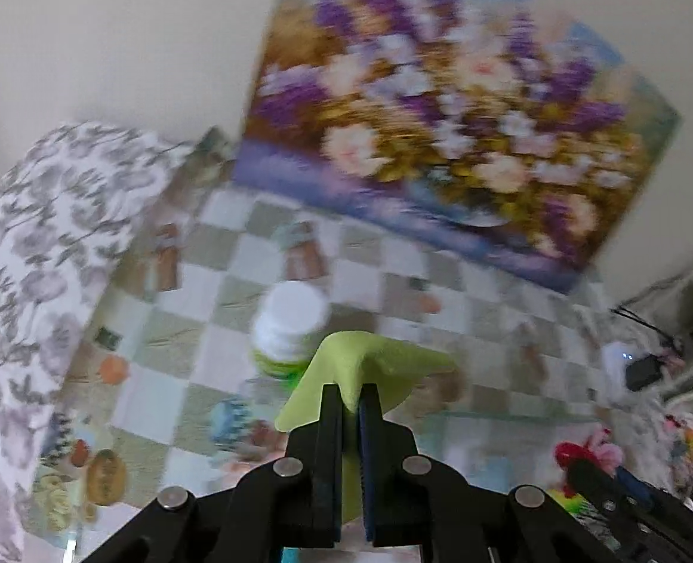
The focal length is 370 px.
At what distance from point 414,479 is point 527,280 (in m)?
0.57

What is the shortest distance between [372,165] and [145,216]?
11.51 inches

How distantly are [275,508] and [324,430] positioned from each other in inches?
1.15

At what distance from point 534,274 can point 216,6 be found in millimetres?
641

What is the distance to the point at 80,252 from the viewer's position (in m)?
0.35

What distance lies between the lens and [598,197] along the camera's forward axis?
0.46 meters

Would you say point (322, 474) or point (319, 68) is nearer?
point (322, 474)

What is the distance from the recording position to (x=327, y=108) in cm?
42.0

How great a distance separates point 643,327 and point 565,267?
354 mm

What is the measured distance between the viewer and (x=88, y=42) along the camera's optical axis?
1.288ft

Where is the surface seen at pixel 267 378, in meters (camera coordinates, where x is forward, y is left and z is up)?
(0.345, 0.077, -0.095)

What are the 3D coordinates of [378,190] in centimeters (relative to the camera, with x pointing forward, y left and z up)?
(48.7, -4.4, 12.4)

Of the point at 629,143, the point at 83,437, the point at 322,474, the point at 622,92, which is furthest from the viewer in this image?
the point at 629,143

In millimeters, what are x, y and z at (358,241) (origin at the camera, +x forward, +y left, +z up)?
(491, -16, 54)

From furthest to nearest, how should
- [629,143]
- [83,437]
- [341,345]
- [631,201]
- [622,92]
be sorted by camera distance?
[631,201], [629,143], [622,92], [83,437], [341,345]

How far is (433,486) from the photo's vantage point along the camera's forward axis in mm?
70

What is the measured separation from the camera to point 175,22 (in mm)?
391

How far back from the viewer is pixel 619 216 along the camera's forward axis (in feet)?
1.55

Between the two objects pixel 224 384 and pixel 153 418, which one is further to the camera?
pixel 224 384

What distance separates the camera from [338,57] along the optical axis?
0.38 metres

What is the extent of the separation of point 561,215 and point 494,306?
0.18 meters

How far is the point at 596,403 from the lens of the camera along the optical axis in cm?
45.7

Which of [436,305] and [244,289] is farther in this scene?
[436,305]
